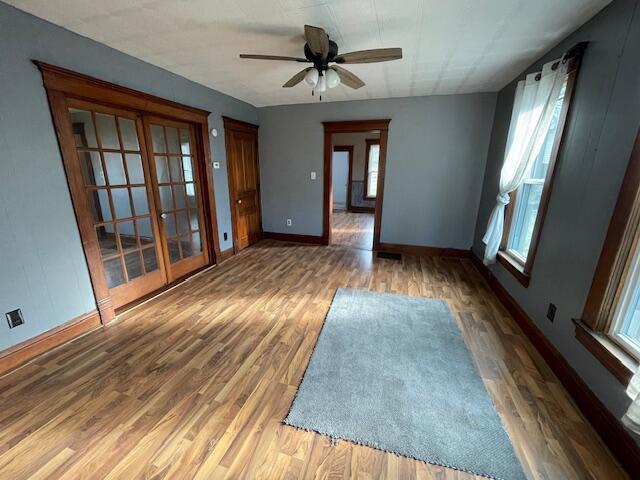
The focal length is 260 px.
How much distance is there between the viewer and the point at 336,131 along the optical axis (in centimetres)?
439

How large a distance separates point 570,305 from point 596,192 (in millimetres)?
769

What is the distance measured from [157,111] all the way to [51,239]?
5.27 ft

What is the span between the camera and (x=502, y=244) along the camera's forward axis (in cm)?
303

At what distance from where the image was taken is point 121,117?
2537 millimetres

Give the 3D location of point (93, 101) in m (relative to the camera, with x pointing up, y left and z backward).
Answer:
(1.20, 1.96, -2.26)

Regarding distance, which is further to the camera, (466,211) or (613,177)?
(466,211)

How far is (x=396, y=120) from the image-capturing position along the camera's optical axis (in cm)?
407

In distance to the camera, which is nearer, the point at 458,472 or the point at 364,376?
the point at 458,472

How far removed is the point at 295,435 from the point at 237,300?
1.71 m

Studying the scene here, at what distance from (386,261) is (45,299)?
12.5ft

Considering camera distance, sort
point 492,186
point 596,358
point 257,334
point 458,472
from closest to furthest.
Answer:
point 458,472
point 596,358
point 257,334
point 492,186

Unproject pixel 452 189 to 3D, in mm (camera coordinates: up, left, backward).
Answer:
(790, -2074, -4086)

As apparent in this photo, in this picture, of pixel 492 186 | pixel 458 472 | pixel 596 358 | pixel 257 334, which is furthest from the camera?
pixel 492 186

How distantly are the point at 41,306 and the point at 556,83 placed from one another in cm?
439

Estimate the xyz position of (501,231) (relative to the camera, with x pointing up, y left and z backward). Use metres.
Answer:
(0.10, -2.08, -3.00)

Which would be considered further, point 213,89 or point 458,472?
point 213,89

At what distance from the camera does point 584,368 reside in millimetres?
1608

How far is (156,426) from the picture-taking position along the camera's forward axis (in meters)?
1.48

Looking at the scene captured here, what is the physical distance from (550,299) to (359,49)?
263cm

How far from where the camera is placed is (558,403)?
162cm

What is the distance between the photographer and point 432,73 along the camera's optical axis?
2.95 metres

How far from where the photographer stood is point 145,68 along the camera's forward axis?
104 inches
